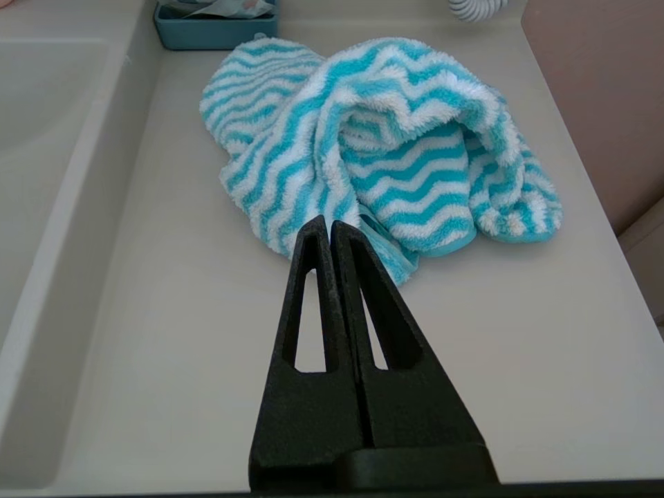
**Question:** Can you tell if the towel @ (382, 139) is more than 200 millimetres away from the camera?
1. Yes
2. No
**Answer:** 1

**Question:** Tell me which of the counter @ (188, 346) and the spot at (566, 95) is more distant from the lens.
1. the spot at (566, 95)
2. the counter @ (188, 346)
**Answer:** 1

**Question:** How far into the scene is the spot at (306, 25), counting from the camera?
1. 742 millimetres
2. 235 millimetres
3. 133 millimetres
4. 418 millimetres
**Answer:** 4

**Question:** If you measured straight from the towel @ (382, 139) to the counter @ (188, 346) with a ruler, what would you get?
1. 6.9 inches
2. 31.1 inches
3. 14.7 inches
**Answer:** 1

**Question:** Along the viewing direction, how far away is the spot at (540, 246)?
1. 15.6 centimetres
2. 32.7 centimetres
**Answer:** 2

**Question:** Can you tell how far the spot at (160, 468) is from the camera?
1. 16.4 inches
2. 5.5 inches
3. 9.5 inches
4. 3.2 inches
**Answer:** 3

